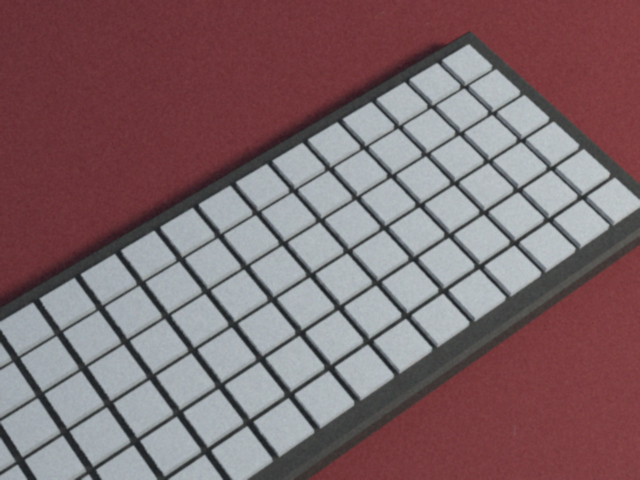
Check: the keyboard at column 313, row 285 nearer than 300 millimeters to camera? Nope.
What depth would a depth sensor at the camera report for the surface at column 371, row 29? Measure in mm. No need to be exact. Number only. 566
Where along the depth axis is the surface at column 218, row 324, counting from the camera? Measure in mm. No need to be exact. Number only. 459
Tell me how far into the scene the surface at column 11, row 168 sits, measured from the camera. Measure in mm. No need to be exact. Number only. 523
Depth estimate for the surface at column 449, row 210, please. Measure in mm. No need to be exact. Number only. 488
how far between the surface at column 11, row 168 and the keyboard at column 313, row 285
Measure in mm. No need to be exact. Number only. 154
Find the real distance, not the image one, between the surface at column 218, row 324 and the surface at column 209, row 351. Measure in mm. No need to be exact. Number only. 12
